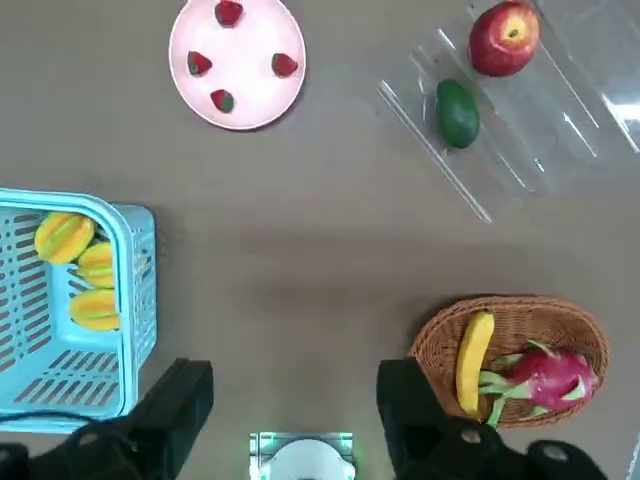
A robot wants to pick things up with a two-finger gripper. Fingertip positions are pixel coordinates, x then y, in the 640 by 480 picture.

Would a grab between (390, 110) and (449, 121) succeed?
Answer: No

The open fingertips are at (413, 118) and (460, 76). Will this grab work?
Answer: No

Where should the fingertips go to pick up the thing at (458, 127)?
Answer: [[426, 120], [482, 111]]

